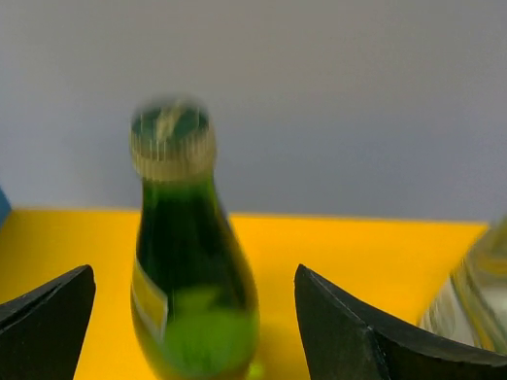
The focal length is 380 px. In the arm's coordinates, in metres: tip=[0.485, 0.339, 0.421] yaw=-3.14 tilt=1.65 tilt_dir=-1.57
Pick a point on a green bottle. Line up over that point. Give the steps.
Green bottle: at (194, 303)
Where the gripper would land: (192, 276)
Gap right in the picture ≈ 0.000 m
Gap up in the picture ≈ -0.006 m
Picture right, in the arm's axes = (cos(yaw), sin(yaw)) = (cos(-3.14), sin(-3.14)) = (-1.000, -0.002)
Picture up, in the arm's axes = (-sin(yaw), cos(yaw)) = (0.002, -1.000)
Move = gap right × picture right + gap up × picture up = 0.000 × (-1.000, -0.002) + (-0.006) × (0.002, -1.000) = (0.000, 0.006) m
Target = tip + move = (0.485, 0.339) + (0.000, 0.006) = (0.485, 0.345) m
Distance to move = √(0.000² + 0.006²) = 0.006 m
Lined up already (within 0.02 m)? 0.006 < 0.02, so yes
